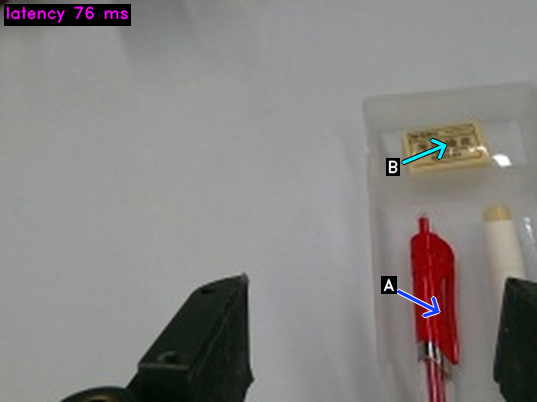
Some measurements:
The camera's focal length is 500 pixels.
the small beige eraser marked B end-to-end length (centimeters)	3.4
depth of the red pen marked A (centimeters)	17.8
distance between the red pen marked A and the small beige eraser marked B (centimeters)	7.3
